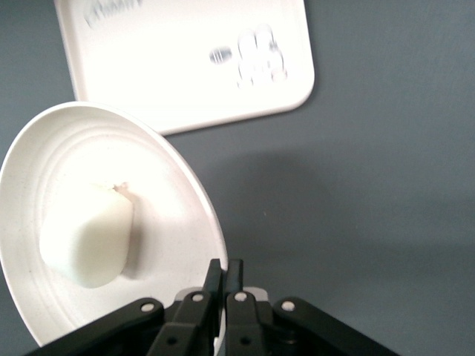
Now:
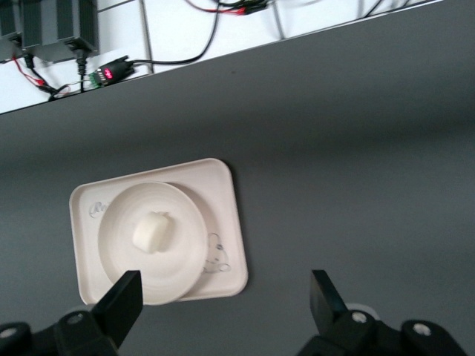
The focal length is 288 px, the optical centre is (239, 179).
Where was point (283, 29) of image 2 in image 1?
out of view
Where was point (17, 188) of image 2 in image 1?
out of view
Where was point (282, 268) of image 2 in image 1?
[364, 65]
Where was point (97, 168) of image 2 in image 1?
out of view
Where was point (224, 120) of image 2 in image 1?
out of view
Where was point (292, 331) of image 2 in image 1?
[374, 152]
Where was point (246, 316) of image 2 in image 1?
[309, 136]
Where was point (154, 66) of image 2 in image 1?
out of view
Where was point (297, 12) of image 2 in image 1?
out of view
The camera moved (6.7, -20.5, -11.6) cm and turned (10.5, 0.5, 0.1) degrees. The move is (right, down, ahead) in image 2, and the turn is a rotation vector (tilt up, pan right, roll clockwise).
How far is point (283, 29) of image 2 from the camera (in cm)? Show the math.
Match in image 1: out of view, so can't triangulate
Estimated depth: about 48.2 cm
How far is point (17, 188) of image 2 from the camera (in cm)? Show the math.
Match in image 1: out of view, so can't triangulate
Estimated depth: about 55.4 cm
